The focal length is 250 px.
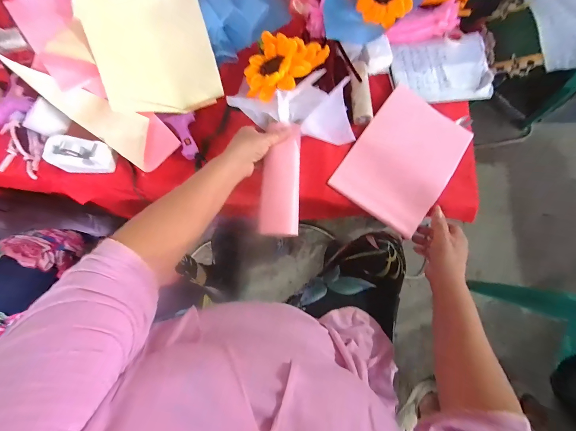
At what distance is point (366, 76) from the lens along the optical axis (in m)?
0.497

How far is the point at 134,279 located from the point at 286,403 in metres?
0.180

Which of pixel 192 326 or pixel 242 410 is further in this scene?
pixel 192 326

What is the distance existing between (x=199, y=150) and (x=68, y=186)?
0.266m

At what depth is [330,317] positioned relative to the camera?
1.293 feet

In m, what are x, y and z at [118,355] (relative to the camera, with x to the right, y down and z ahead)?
(-0.141, 0.117, 0.211)

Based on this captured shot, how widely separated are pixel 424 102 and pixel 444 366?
1.517 ft

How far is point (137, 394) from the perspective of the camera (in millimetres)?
190

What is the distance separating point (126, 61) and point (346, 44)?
1.339 ft

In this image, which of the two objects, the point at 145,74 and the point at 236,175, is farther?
the point at 145,74

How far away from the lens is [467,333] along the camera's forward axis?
1.091ft

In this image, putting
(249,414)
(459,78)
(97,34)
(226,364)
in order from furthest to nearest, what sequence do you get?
1. (459,78)
2. (97,34)
3. (226,364)
4. (249,414)

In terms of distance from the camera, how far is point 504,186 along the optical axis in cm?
103.5

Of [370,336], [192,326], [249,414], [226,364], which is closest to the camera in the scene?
[249,414]

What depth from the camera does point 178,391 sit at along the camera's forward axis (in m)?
0.196

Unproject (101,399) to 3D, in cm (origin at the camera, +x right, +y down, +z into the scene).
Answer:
(-13.3, 13.1, 18.1)

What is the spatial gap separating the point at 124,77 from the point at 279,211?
0.347 metres

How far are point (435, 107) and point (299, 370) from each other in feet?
1.773

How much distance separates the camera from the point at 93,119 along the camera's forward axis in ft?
1.439

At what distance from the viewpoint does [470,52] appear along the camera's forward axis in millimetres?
504

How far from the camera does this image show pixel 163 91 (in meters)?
0.453

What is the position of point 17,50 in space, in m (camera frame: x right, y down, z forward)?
(-0.570, -0.350, 0.534)

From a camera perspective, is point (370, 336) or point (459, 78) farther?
point (459, 78)
